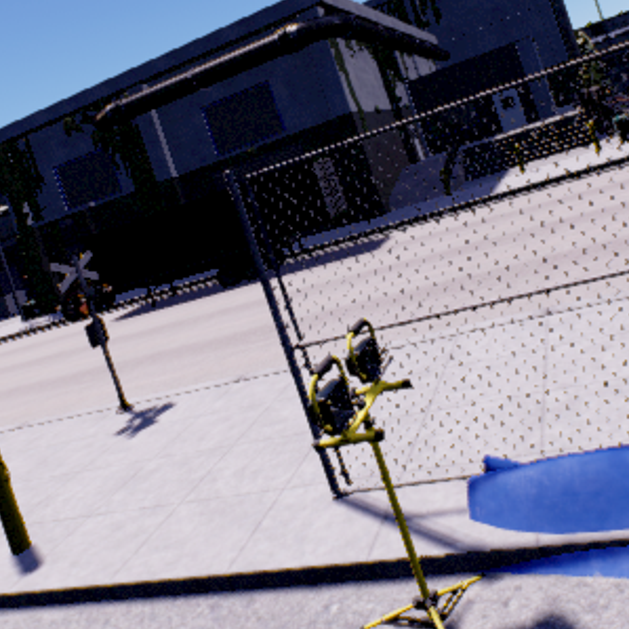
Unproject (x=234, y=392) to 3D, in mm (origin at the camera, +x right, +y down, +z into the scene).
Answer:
(-1262, 1107, 10931)

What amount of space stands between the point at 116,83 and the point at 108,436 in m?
25.9

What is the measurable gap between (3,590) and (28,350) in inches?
882

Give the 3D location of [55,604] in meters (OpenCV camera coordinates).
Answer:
(-2.39, 2.57, 6.77)

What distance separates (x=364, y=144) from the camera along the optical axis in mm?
29910

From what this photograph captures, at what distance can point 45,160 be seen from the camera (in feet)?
119

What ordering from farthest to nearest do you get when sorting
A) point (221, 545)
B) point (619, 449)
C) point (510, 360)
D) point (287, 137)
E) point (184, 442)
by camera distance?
point (287, 137) > point (184, 442) > point (510, 360) > point (221, 545) > point (619, 449)

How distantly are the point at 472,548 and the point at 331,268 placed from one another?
675 inches

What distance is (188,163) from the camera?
33.3m

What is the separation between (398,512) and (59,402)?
1294 cm

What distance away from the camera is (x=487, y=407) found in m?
7.29

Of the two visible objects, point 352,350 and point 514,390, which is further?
point 514,390

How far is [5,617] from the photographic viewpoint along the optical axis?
6868 mm

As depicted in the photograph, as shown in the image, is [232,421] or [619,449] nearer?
[619,449]

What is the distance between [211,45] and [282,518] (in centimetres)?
2774

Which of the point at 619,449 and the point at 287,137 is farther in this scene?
the point at 287,137

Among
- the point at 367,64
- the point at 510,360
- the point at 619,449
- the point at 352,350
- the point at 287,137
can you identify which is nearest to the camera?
the point at 352,350

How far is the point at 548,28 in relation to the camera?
5155 centimetres

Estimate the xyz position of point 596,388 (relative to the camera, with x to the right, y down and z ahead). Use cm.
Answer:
(273, 64, 686)

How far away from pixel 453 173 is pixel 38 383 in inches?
849

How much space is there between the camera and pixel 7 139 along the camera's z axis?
35383 mm

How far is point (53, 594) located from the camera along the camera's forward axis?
22.2ft

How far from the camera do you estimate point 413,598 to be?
15.8 feet
